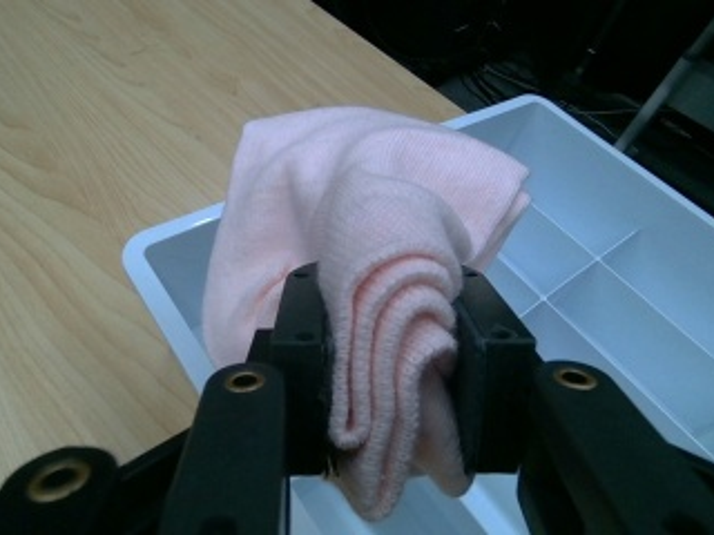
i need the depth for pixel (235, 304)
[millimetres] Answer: 114 millimetres
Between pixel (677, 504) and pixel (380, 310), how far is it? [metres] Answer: 0.044 metres
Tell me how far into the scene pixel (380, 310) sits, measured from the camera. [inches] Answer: 3.1 inches
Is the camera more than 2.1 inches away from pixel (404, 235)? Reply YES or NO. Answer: YES
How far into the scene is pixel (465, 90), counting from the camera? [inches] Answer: 67.5 inches
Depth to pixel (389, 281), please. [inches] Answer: 3.1 inches
